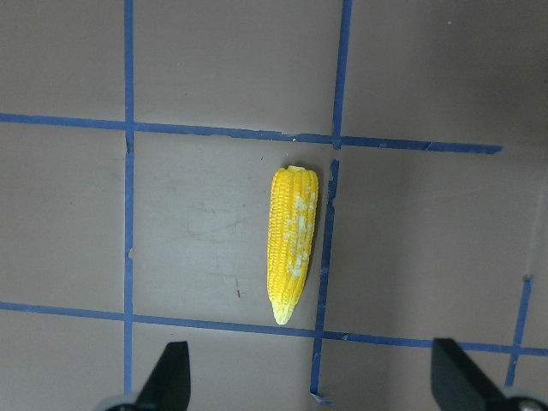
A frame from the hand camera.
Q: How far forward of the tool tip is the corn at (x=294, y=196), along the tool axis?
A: 0.266m.
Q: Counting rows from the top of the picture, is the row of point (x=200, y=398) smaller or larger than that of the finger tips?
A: Larger.
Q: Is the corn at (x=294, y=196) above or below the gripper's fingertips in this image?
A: Above.
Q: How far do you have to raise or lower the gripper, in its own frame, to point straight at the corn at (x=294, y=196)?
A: 0.041m up.
